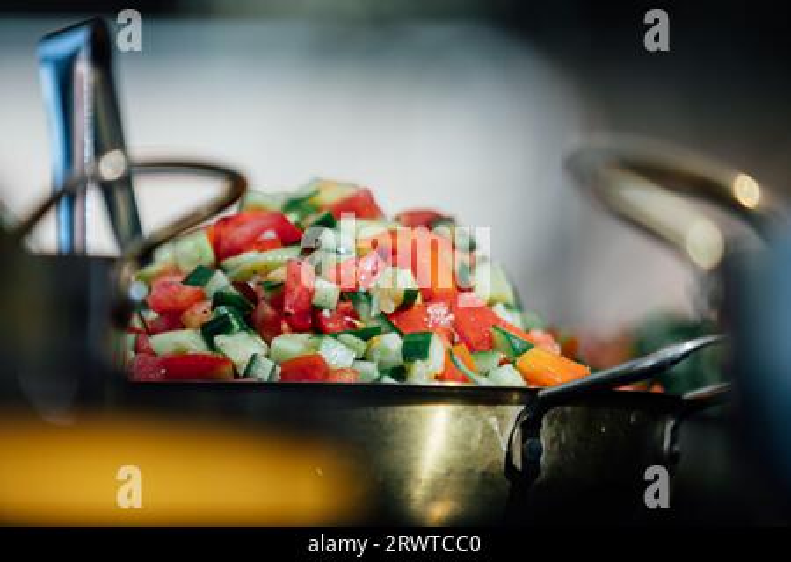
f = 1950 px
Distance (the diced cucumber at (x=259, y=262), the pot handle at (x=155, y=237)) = 3.3 centimetres.
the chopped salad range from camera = 55.2 centimetres.
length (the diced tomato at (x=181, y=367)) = 2.8 centimetres.
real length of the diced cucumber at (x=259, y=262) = 2.1 centimetres.
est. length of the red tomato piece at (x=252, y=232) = 2.5 centimetres.
